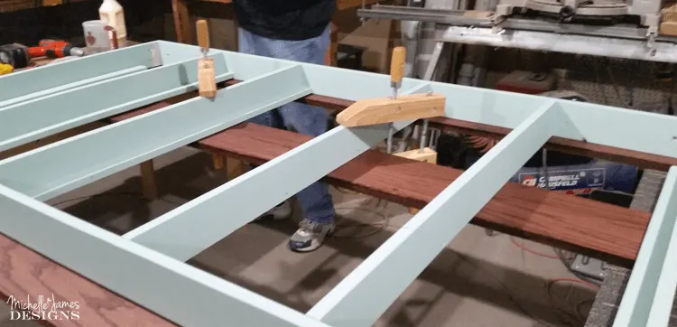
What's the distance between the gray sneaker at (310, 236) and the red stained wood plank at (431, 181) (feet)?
4.7 ft
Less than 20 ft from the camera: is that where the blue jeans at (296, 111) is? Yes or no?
yes
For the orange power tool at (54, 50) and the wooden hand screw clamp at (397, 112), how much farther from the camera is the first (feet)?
2.6 ft
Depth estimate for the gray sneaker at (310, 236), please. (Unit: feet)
11.0 ft
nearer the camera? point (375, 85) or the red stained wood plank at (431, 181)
the red stained wood plank at (431, 181)
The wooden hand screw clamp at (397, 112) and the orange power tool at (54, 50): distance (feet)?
5.0 ft
